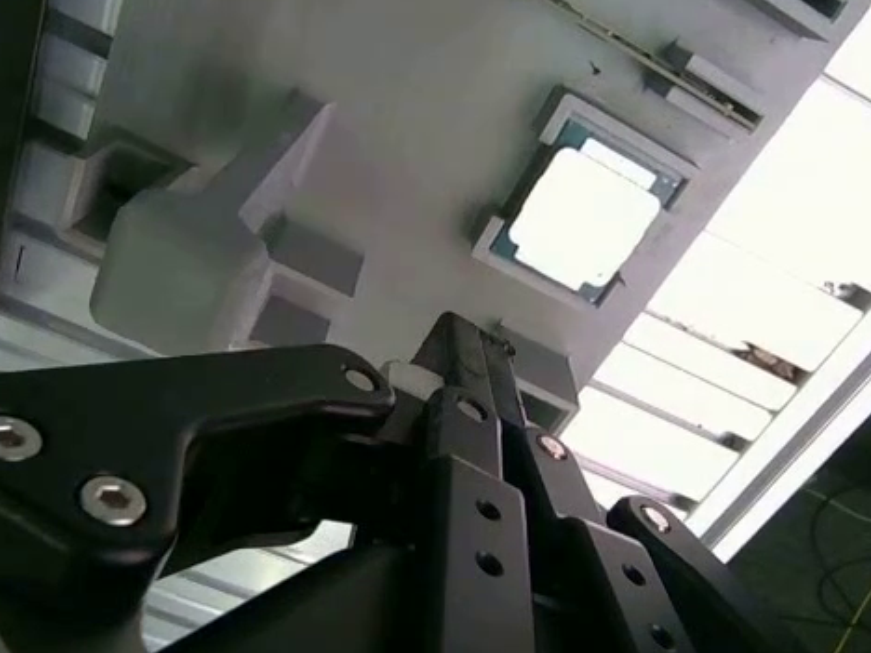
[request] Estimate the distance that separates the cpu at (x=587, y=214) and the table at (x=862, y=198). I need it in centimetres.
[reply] 10.9 cm
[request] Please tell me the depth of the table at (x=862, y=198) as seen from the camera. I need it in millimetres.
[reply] 273 mm
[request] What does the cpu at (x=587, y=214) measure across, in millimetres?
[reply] 43 mm
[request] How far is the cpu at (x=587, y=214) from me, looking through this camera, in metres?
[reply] 0.258 m
